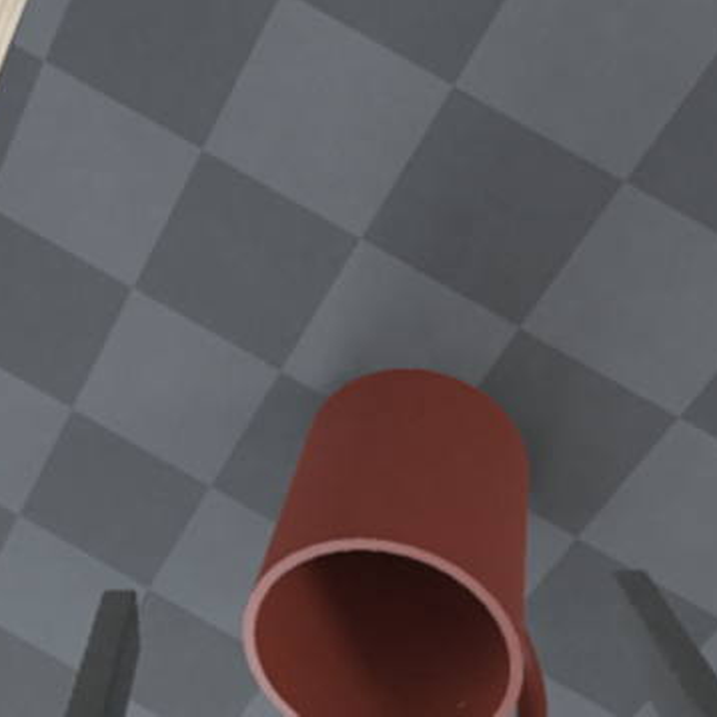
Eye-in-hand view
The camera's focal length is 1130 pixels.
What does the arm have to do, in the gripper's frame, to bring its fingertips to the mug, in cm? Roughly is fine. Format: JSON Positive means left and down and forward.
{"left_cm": -2, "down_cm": 10, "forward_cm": 19}
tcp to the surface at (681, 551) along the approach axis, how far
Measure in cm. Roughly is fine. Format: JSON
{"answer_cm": 20}
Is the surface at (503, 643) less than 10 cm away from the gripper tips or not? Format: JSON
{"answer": false}
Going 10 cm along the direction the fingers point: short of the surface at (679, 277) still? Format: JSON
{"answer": true}
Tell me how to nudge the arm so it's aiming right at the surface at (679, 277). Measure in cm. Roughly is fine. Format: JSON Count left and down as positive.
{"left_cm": -11, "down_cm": -1}
